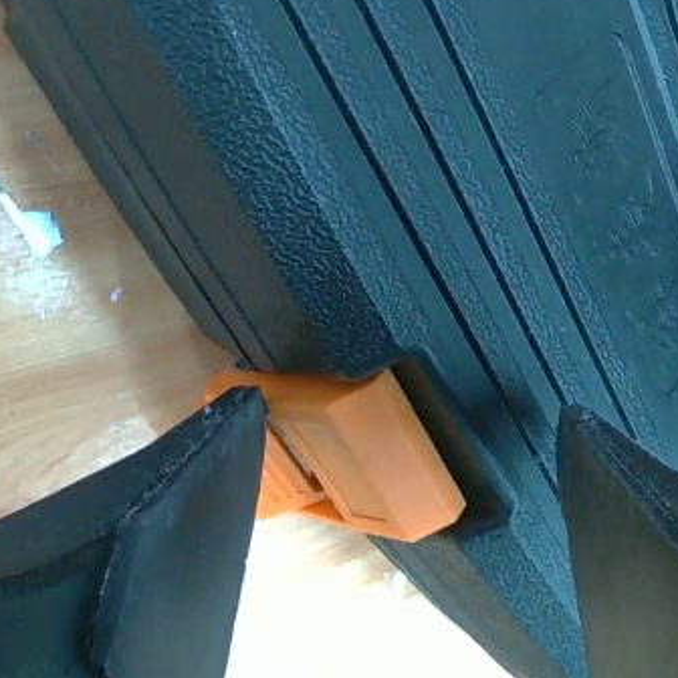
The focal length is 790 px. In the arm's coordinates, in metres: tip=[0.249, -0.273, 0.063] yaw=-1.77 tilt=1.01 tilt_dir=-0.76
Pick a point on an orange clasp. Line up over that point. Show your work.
Orange clasp: pixel (360, 455)
Spot straight below the gripper: (407, 413)
Gap right in the picture ≈ -0.015 m
Gap up in the picture ≈ -0.004 m
Picture right, in the arm's axes = (cos(yaw), sin(yaw)) = (cos(-1.77), sin(-1.77)) = (-0.198, -0.980)
Picture up, in the arm's axes = (-sin(yaw), cos(yaw)) = (0.980, -0.198)
Move = gap right × picture right + gap up × picture up = -0.015 × (-0.198, -0.980) + (-0.004) × (0.980, -0.198) = (-0.001, 0.015) m
New position = tip + move = (0.249, -0.273) + (-0.001, 0.015) = (0.248, -0.258) m
Distance to move = √((-0.001)² + 0.015²) = 0.015 m
Lined up to begin with (within 0.02 m)? 0.015 < 0.02, so yes
